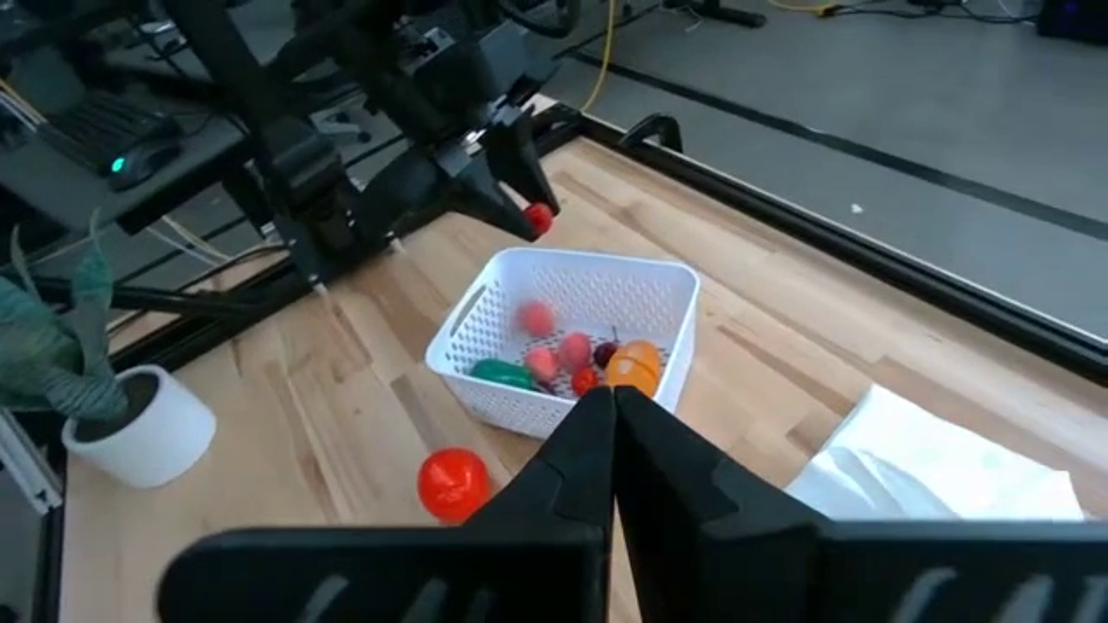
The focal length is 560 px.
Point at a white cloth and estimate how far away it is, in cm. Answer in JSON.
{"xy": [902, 466], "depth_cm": 35.3}
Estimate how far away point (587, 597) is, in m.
0.04
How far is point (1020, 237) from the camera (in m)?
1.67
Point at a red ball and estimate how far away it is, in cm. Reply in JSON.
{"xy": [456, 485], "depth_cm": 41.9}
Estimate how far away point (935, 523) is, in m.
0.04
